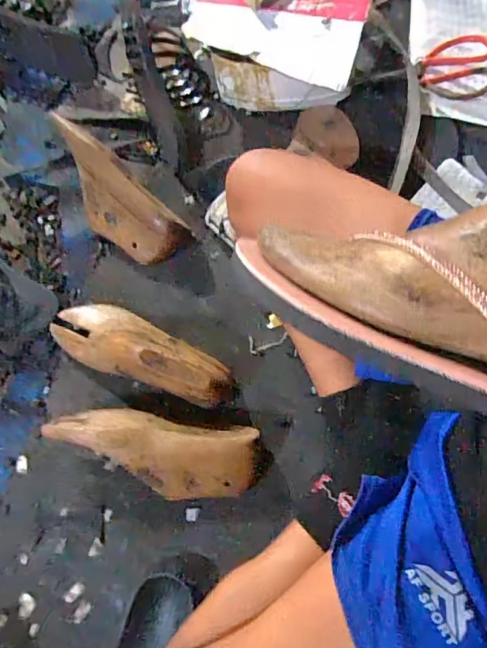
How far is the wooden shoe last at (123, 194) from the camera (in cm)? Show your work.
Opposite edges: (50, 115), (183, 243)
Actual size: about 23.9 cm
Size in the image = sqrt((183 - 50)^2 + (243 - 115)^2) = 185 px
Focal length: about 450 px
Distance = focal length * actual size / size in the image = 450 * 23.9 / 185 = 58.1 cm
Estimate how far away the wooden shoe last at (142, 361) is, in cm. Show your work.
Opposite edges: (51, 323), (233, 386)
Actual size: about 22.6 cm
Size in the image = sqrt((233 - 51)^2 + (386 - 323)^2) = 193 px
Distance = focal length * actual size / size in the image = 450 * 22.6 / 193 = 52.7 cm
